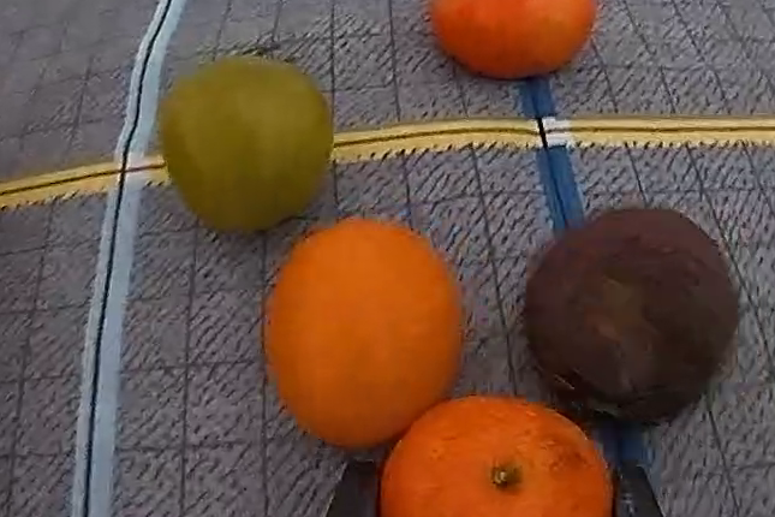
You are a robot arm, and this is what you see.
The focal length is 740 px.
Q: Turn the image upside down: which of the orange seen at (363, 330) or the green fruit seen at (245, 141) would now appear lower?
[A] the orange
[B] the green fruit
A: B
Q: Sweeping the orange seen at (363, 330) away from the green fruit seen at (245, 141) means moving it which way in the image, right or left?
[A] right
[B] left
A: A
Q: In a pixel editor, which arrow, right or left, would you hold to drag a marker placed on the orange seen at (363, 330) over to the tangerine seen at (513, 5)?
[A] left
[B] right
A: B
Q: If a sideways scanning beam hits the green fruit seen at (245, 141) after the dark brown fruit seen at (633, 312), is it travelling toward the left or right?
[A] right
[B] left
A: B
